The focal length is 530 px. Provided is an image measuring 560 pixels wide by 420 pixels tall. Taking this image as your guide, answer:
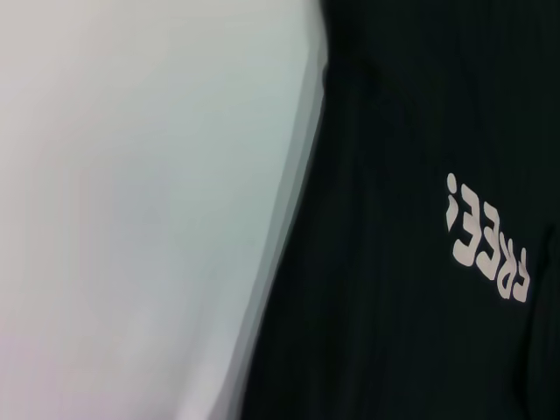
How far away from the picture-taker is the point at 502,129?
428 mm

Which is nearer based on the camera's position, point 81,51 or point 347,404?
point 81,51

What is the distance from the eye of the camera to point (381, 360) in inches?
10.56

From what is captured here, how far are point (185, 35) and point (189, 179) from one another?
5.1 cm

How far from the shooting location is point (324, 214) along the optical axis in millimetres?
230

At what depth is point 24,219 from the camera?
0.477ft

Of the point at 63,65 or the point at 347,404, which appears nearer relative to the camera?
the point at 63,65

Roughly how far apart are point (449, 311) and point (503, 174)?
146 mm

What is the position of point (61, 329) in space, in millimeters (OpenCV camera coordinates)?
(-60, 33, 152)

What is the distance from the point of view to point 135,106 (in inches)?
6.80

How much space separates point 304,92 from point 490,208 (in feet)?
0.732

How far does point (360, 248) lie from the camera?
24.6cm

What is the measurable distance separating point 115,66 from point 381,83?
0.136 metres

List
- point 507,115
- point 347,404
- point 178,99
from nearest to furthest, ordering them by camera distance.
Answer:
point 178,99
point 347,404
point 507,115

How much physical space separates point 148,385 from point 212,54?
119 mm

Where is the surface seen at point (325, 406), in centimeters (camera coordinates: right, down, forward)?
(2.2, 8.2, 22.6)

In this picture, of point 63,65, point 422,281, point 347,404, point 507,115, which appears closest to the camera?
point 63,65

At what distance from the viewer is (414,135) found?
29.1 centimetres

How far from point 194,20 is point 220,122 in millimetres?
37

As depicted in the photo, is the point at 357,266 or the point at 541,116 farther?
the point at 541,116

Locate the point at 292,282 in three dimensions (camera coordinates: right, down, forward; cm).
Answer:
(0.8, 2.9, 22.3)

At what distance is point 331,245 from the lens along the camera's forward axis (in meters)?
0.232

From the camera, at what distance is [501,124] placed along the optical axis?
0.427 m
